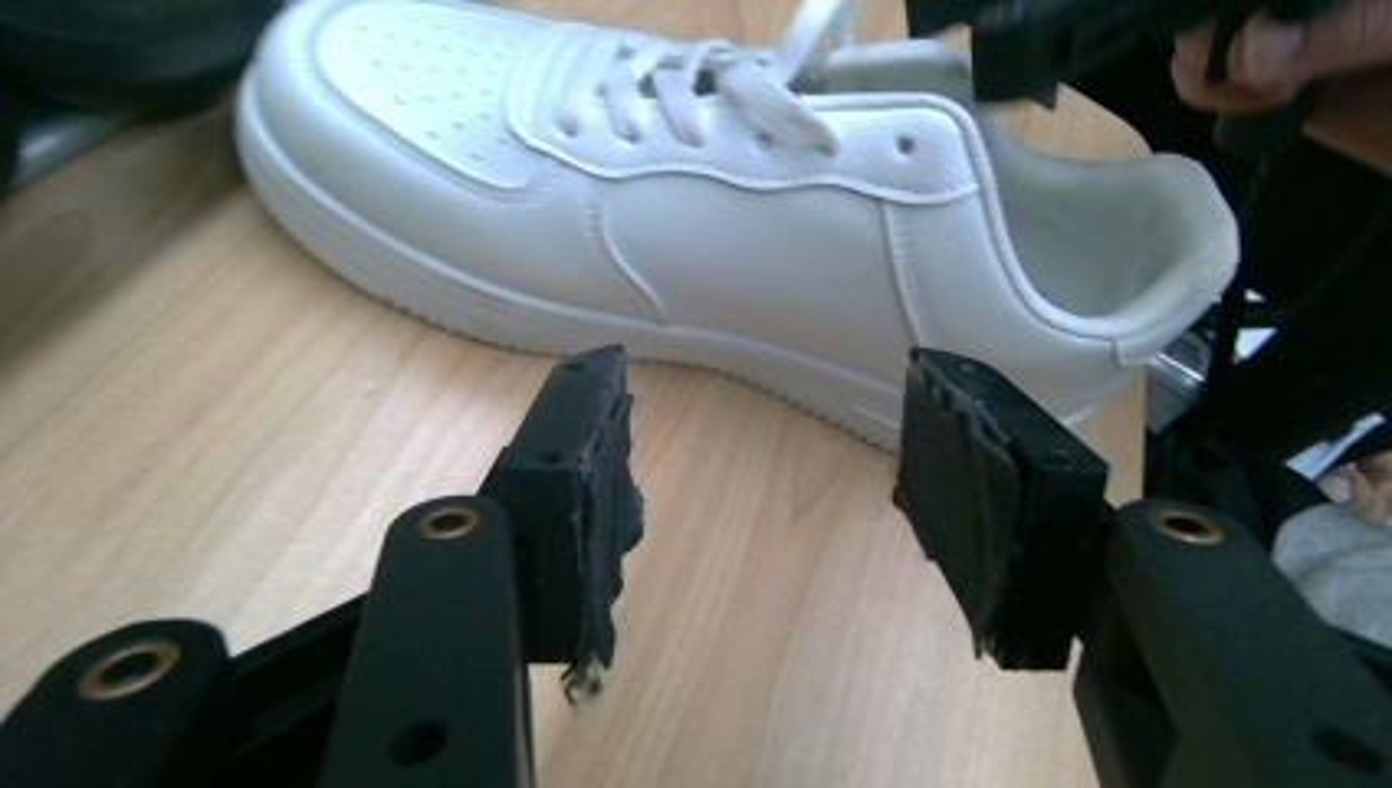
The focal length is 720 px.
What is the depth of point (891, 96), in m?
0.167
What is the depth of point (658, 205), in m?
0.180
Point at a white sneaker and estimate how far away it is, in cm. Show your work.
Pixel: (766, 215)
Opposite edges: (258, 64), (1198, 311)
Size in pixels = √((1198 − 258)² + (311 − 64)²) = 972 px
Real size ≈ 25.3 cm
Distance = focal length × real size / size in pixels = 720 × 25.3 / 972 = 18.7 cm
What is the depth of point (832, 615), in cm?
21.1
